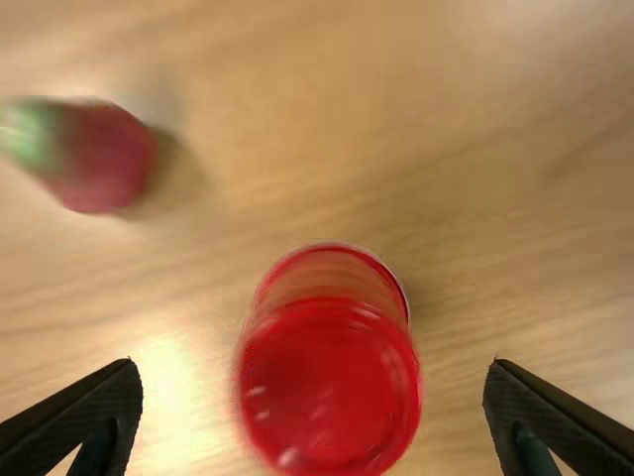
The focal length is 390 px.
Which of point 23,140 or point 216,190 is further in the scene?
point 216,190

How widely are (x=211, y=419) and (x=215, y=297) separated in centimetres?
7.7

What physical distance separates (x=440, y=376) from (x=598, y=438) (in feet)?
0.609

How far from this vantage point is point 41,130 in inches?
6.59

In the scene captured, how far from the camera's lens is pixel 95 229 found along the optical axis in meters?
0.246

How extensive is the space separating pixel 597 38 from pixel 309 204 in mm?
198

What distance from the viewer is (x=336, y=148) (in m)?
0.236

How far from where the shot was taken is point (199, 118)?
0.791 feet

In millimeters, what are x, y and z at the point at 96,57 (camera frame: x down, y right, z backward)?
(-118, -138, -245)

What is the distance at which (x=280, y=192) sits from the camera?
0.781 ft

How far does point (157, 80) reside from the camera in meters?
0.243

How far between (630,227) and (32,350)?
38.0 centimetres

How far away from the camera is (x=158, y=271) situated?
243mm

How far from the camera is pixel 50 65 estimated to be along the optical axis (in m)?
0.247

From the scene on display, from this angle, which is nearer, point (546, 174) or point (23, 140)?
point (23, 140)

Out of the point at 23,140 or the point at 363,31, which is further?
the point at 363,31

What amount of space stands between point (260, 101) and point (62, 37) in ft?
0.451

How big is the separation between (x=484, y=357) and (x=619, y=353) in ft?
0.257

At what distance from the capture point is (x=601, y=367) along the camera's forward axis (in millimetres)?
226

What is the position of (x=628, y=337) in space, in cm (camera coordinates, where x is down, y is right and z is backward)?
(5.8, 18.8, -22.5)

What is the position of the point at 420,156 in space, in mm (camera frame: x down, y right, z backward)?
(-51, 67, -233)
